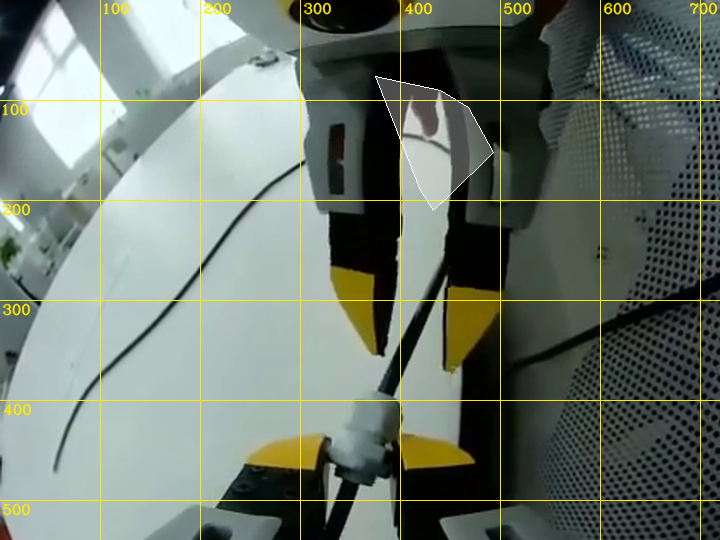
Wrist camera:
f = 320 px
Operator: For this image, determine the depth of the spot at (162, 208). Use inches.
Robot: 22.3 inches
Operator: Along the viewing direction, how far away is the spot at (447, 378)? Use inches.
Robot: 8.2 inches
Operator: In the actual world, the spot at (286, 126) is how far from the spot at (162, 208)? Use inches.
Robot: 11.8 inches
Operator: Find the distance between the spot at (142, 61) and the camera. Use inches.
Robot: 69.4 inches
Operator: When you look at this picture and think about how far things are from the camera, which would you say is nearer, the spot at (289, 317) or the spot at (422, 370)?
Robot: the spot at (422, 370)
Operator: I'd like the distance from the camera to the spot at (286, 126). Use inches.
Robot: 22.7 inches
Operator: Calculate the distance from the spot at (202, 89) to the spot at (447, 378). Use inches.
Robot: 106.7 inches
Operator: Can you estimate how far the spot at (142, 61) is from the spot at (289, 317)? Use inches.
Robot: 111.7 inches
